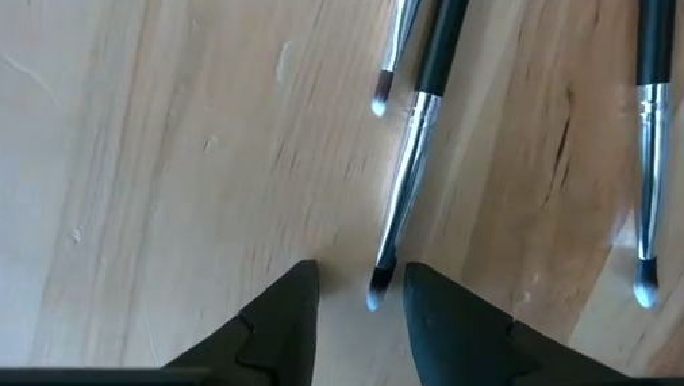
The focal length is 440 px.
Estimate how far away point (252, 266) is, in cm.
9.9
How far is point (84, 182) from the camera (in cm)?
9.3
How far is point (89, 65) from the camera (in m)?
0.088
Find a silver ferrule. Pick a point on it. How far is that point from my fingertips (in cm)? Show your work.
Where the fingertips would meet: pixel (364, 288), depth ≈ 11.0 cm
Silver ferrule: pixel (656, 102), depth ≈ 9.2 cm
Ahead = object depth - fingertip depth = 9.2 - 11.0 = -1.8 cm
Right of the fingertips ≈ 6.0 cm
Down from the fingertips ≈ -4.2 cm
Straight-line distance = √(ahead² + right² + down²) = √((-1.8)² + 6.0² + (-4.2)²) = 7.5 cm
